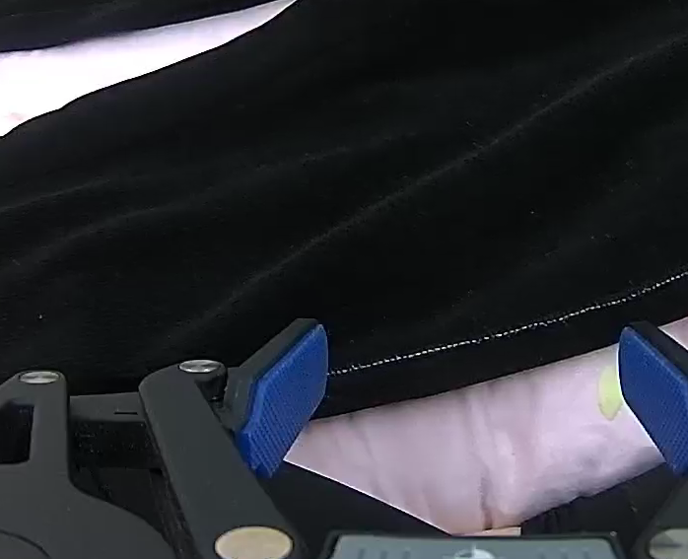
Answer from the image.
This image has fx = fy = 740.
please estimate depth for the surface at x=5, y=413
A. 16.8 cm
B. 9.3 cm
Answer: B.
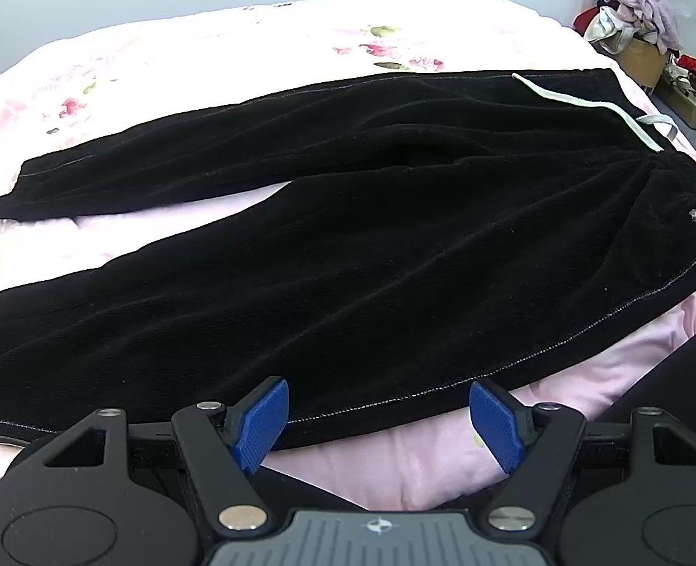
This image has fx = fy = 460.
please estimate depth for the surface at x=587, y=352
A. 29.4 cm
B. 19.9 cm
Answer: A.
